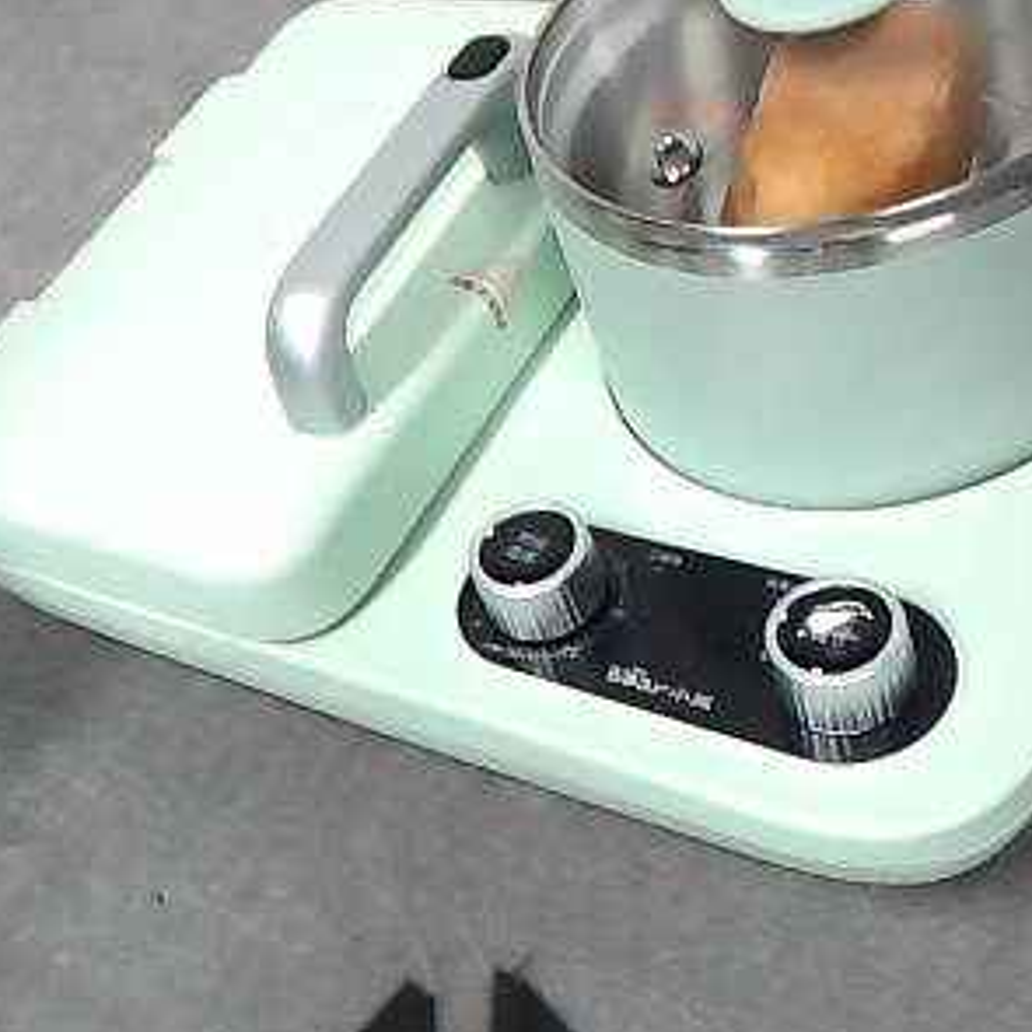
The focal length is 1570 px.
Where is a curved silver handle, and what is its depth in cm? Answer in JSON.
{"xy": [320, 292], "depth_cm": 42.3}
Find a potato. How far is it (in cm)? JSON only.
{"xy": [862, 120], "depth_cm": 37.4}
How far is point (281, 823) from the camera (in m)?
0.473
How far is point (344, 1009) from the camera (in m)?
0.430
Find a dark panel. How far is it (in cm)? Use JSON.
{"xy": [708, 645], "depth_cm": 39.7}
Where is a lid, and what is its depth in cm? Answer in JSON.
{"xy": [848, 43], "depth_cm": 38.0}
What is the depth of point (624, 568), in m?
0.419
